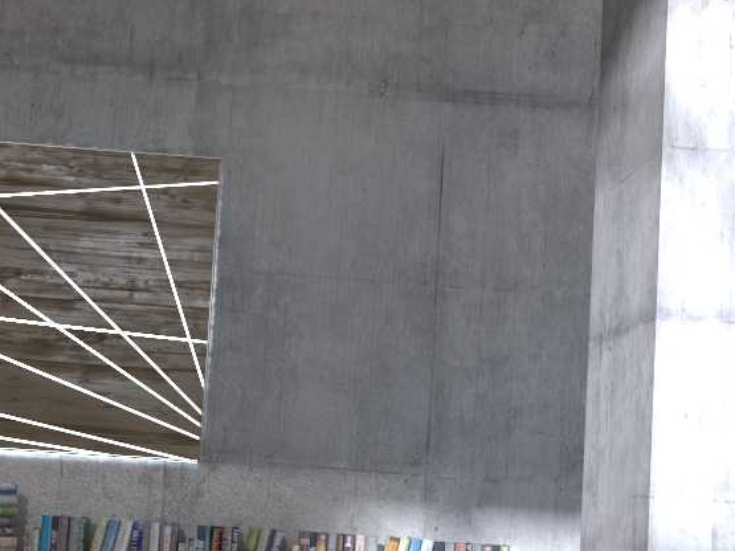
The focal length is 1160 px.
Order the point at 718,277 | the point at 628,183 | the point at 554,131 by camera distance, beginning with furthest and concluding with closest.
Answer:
the point at 554,131 > the point at 628,183 > the point at 718,277

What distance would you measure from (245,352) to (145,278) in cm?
62

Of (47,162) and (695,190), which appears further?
(47,162)

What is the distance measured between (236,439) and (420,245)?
1.34 meters

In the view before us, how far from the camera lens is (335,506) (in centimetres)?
563

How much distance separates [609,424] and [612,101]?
79 cm

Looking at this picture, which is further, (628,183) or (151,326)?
(151,326)

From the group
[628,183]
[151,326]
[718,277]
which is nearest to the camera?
[718,277]

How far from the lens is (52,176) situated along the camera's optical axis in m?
5.76

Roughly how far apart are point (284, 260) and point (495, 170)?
1.17 meters

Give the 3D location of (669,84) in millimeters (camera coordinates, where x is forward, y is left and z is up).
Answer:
(2513, -624, 392)

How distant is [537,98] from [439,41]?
22.7 inches

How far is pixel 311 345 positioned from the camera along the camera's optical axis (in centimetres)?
576

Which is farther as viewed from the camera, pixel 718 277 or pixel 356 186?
pixel 356 186

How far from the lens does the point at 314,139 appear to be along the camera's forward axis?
596 cm

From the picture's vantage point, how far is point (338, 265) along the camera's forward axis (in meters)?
5.85

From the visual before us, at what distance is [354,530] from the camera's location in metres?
5.62

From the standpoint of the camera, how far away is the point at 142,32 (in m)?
5.97

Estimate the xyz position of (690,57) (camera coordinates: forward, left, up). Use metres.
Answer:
(2.53, -0.67, 0.45)

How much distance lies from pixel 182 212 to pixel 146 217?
0.59 feet

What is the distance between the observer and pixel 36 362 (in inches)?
219

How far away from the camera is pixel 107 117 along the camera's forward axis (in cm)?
587

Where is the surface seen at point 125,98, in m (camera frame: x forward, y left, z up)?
(5.90, 1.22, 0.88)
